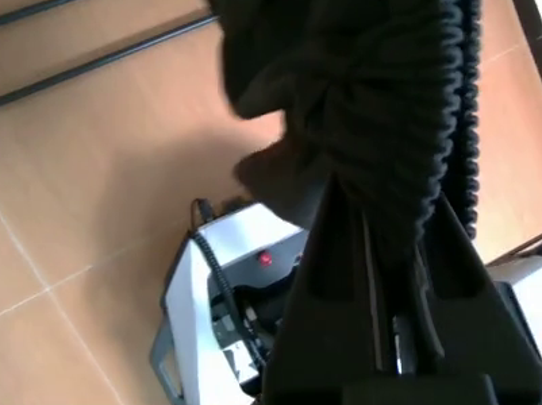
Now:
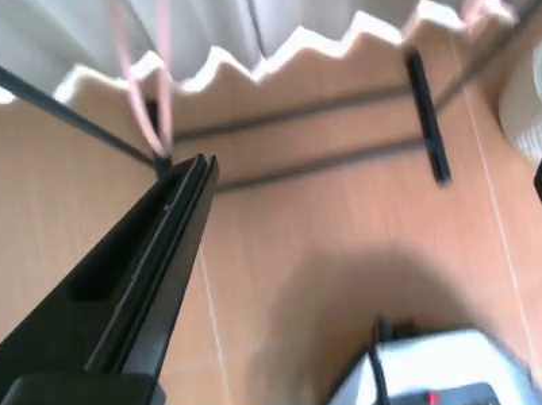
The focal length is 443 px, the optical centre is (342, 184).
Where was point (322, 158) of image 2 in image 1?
[99, 51]
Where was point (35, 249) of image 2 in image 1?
out of view
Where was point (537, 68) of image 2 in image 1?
out of view
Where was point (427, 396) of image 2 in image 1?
[259, 255]
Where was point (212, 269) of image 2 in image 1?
[3, 201]
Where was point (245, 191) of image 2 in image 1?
[14, 105]
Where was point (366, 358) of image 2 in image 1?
[191, 241]
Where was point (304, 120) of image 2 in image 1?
[64, 9]
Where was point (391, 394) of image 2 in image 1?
[223, 265]
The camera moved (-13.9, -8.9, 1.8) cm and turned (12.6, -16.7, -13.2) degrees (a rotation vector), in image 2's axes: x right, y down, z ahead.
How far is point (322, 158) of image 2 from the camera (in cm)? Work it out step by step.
Same point in image 1: (99, 51)
Lens distortion: small
With the camera's turn undone = (99, 51) rotated by (-12.6, 16.7, 13.2) degrees = (274, 129)
Shift in x = 274 − 322 = -48 px
Pixels from centre = 274 − 342 = -68 px
Depth = (focal length × move right − pixels from centre × move ahead) ÷ shift = (443 × (-13.9) − (-68) × 1.8) ÷ (-48) = (-6157.7 − (-122.4)) ÷ (-48) = -6035.3 ÷ (-48) = 125.7 cm
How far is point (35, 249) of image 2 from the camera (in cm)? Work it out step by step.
Same point in image 1: out of view, so can't triangulate
Estimated depth ≈ 113.3 cm
